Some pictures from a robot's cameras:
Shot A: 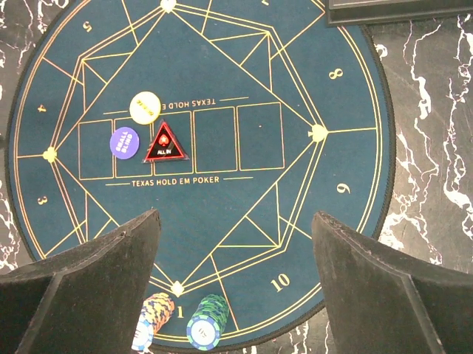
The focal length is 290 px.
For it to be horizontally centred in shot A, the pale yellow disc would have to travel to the right.
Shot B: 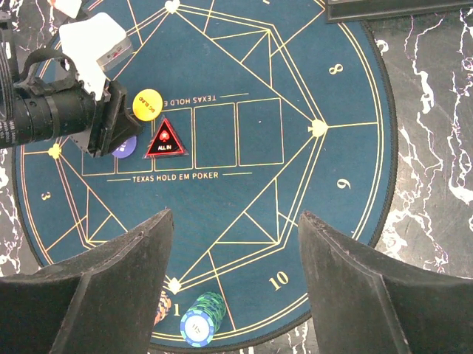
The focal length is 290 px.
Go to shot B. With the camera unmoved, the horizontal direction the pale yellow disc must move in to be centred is right.
